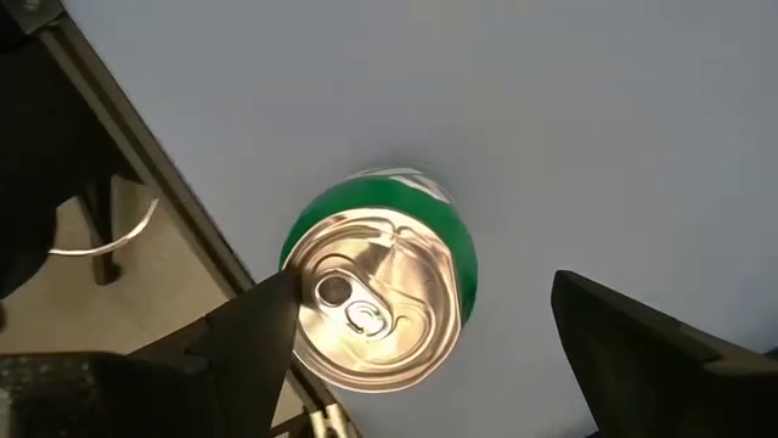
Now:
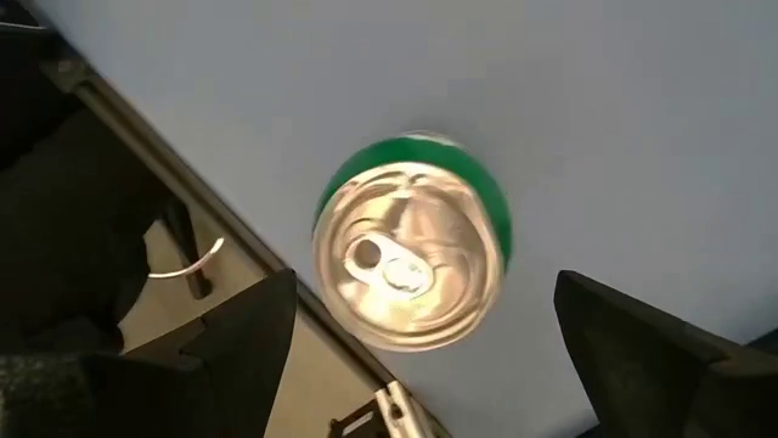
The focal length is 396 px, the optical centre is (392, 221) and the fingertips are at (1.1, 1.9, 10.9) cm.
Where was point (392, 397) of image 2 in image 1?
[328, 420]
